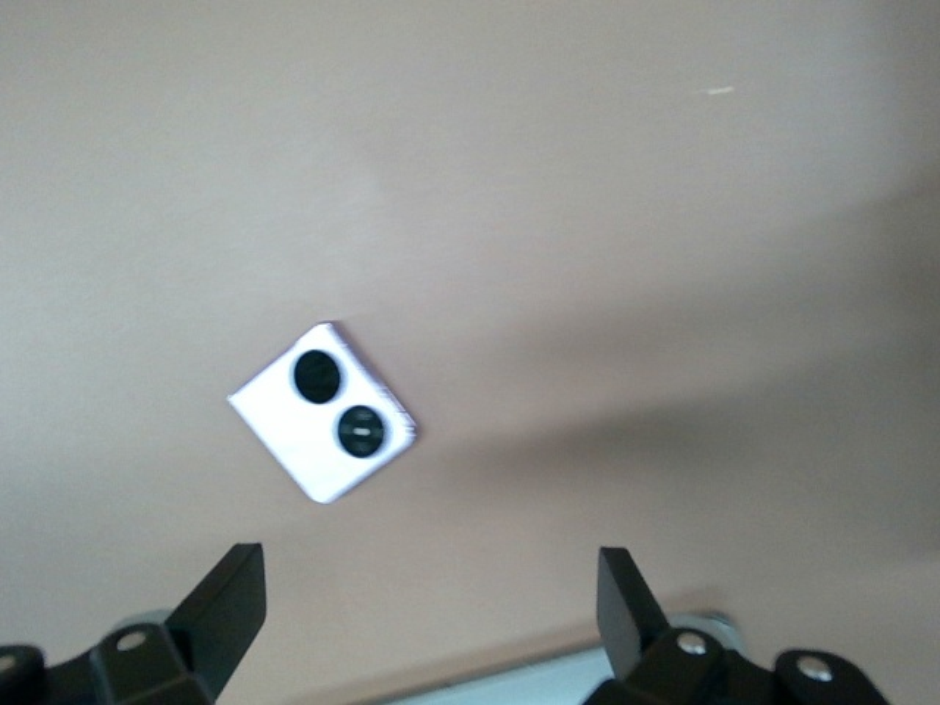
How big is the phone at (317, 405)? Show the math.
True size ≈ 8.9 cm
Edges: (278, 357), (372, 474)
Size in the image = √((372 - 278)² + (474 - 357)²) = 150 px
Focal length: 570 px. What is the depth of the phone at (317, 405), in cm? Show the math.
Distance from the camera = focal length × true size / size in the image = 570 × 8.9 / 150 = 33.8 cm
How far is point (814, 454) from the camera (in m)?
0.329
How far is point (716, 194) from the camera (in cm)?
30.9
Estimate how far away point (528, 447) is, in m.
0.338
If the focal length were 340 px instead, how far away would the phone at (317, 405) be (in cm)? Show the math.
Distance from the camera = focal length × true size / size in the image = 340 × 8.9 / 150 = 20.2 cm
